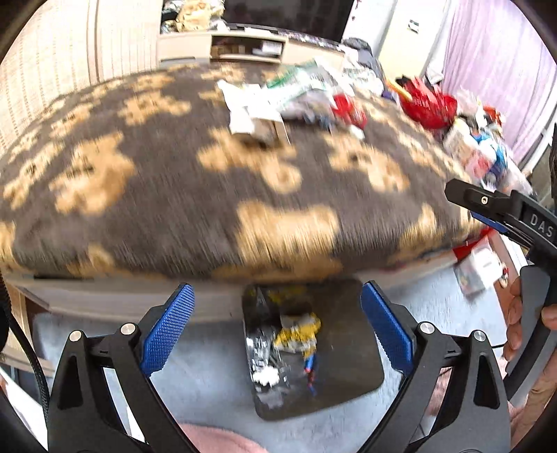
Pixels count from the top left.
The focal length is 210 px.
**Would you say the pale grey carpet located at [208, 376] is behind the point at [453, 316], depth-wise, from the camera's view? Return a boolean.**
false

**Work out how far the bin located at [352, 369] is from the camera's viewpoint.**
29.3 cm

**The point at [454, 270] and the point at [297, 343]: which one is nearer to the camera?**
the point at [297, 343]

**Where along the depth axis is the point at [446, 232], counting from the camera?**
22.6 cm

